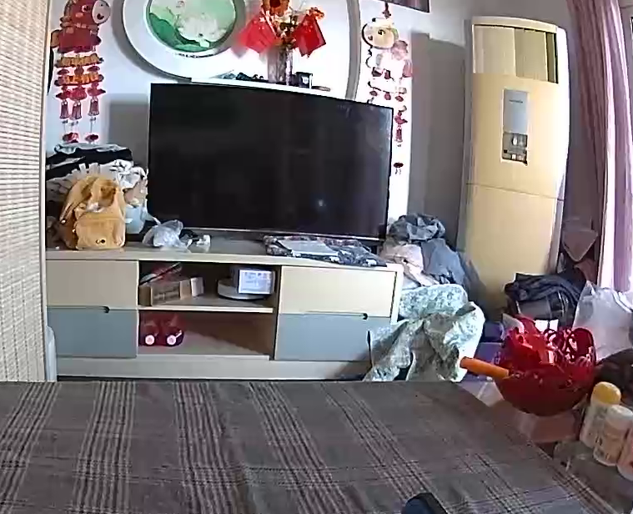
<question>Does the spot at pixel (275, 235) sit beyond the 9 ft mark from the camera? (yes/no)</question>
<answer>No</answer>
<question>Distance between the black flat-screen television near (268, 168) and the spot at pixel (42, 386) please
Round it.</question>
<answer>5 ft</answer>
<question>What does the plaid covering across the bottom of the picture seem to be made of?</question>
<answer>Woven fabric</answer>
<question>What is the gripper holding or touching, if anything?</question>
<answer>The gripper doesn't appear to be holding or touching anything.</answer>
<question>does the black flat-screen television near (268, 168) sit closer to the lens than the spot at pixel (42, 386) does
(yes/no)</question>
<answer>No</answer>
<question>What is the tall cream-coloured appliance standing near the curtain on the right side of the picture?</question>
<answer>A floor-standing air conditioner</answer>
